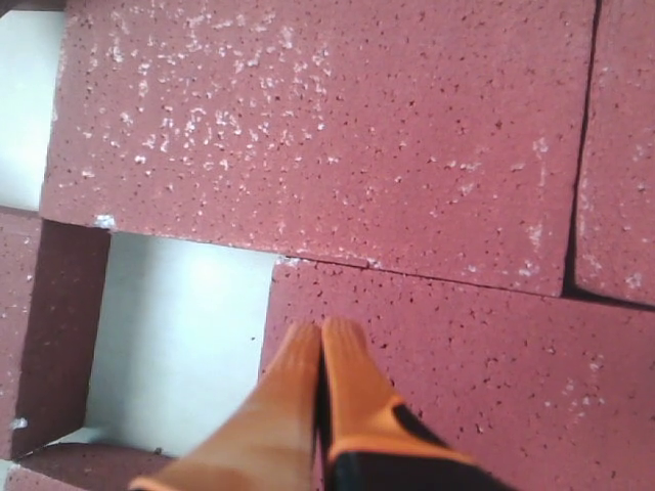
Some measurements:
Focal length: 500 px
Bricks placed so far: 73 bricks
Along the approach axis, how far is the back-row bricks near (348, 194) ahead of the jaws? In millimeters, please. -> 95
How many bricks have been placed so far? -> So far, 73 bricks have been placed.
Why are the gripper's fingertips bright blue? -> They aren't blue; the gripper's fingertips are orange.
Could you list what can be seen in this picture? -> I can see several reddish brick-like blocks, a pale surface beneath them, and a gripper with two fingers.
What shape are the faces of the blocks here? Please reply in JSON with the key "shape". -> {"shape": "rectangular"}
